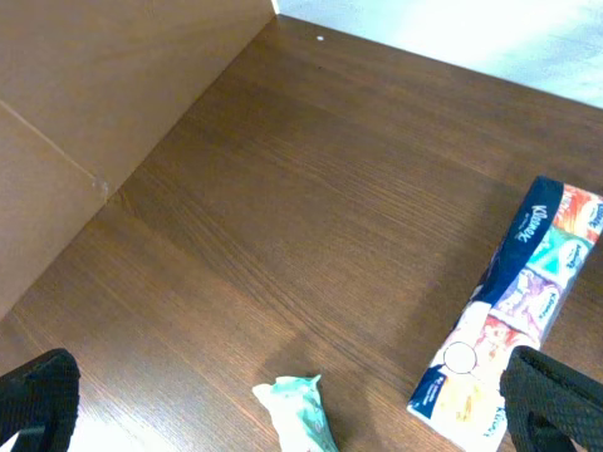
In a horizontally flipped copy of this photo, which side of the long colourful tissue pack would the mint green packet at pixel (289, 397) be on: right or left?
right
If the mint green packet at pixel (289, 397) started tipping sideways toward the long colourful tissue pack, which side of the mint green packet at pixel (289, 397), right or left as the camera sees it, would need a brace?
right
